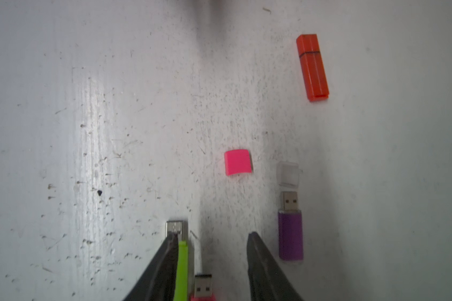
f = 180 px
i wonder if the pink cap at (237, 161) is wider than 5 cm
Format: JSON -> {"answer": false}
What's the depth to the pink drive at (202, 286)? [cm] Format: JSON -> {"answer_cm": 12}
